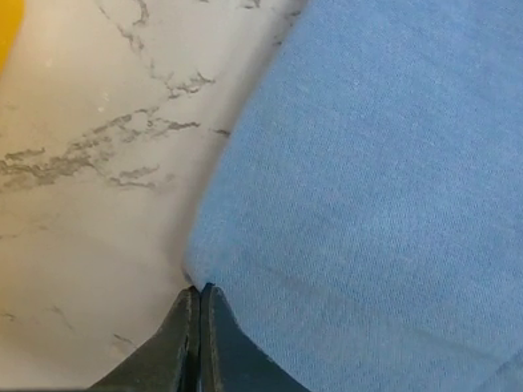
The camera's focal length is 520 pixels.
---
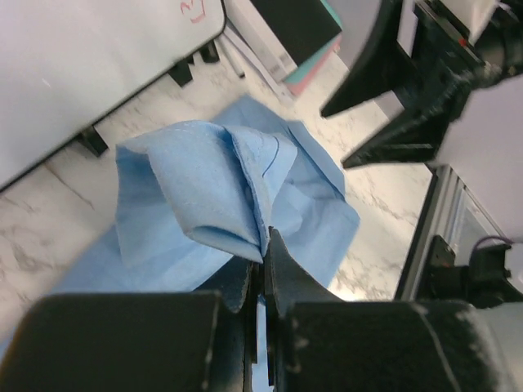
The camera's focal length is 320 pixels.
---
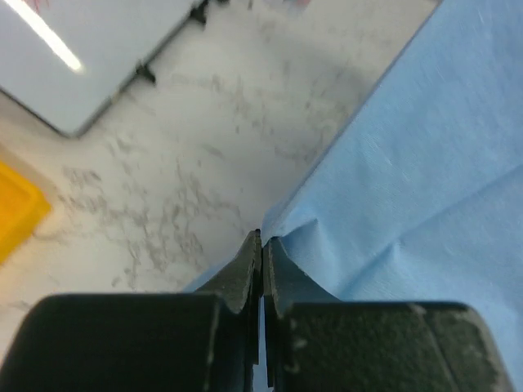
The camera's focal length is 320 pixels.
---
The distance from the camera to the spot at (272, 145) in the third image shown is 20.6 inches.
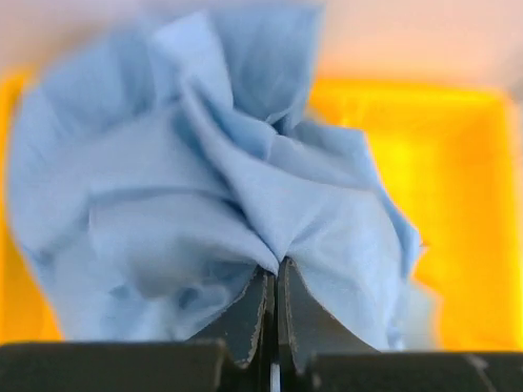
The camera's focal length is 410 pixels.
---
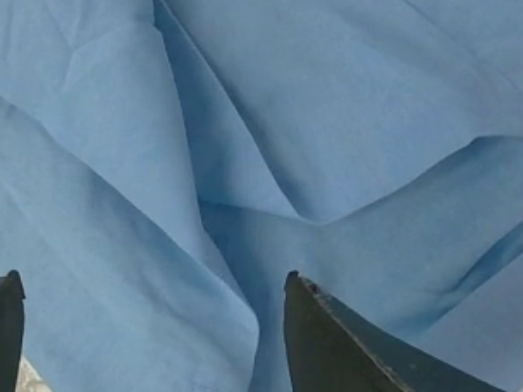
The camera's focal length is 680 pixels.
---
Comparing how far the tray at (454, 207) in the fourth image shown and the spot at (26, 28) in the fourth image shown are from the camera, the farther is the tray at (454, 207) in the fourth image shown.
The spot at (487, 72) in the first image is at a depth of 5.3 inches.
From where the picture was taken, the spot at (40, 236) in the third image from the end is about 18.1 inches away.
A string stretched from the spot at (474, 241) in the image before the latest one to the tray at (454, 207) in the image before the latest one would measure 1.4 inches.
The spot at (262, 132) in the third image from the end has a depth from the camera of 20.8 inches.
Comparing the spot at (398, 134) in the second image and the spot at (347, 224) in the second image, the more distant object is the spot at (347, 224) in the second image.
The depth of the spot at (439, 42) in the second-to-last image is 11.0 inches.
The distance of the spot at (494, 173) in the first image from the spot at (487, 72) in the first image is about 1.0 inches.
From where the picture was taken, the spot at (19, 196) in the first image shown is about 5.6 inches away.
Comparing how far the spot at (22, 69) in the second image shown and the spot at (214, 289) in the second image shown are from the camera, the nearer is the spot at (214, 289) in the second image shown.
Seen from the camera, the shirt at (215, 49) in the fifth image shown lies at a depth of 10.9 inches.
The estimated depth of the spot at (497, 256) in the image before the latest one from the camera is 12.4 inches.
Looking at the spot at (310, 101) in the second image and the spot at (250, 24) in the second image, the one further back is the spot at (310, 101) in the second image.
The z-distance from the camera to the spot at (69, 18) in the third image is 17.7 inches.
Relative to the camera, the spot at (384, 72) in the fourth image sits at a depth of 12.6 inches.
